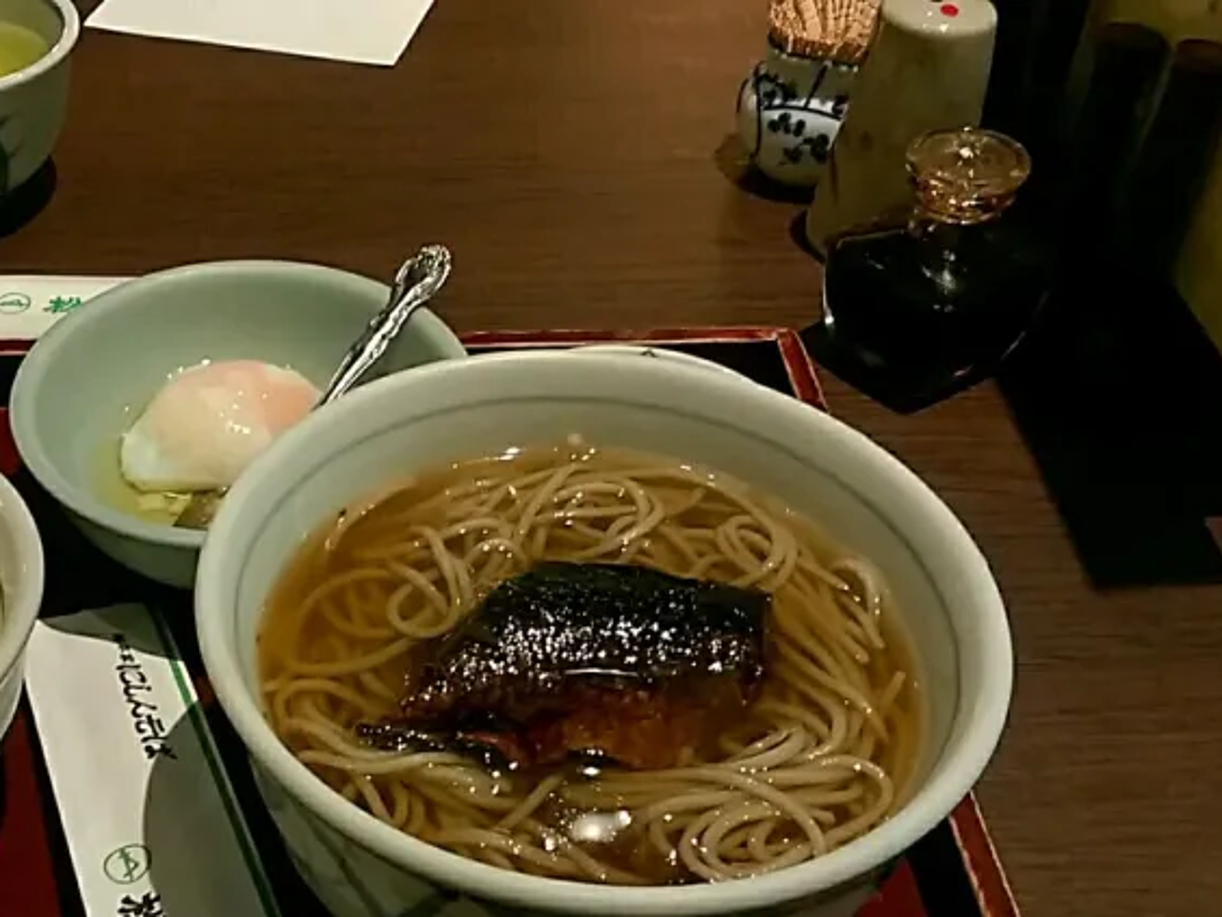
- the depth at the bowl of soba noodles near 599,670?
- It's roughly 0.539 m from the lens.
